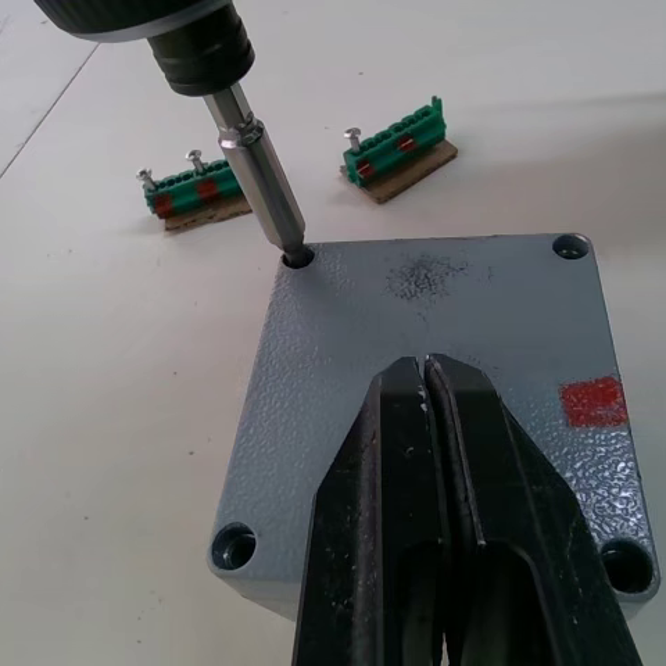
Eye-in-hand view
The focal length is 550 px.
the small green connector strip at [398, 144] span	4.7 cm
the small green connector strip at [398, 144] depth (from camera)	22.0 cm
the small green connector strip at [398, 144] - width	1.5 cm
